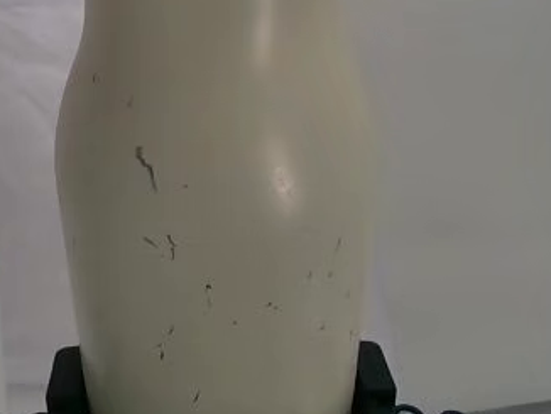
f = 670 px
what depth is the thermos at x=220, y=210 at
Approx. 12.2 cm
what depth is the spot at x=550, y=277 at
Approx. 81.2 cm
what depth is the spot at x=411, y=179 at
Approx. 77.2 cm
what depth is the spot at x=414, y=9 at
Approx. 75.0 cm
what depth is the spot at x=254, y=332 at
Approx. 13.7 cm
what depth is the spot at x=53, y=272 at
Approx. 53.0 cm
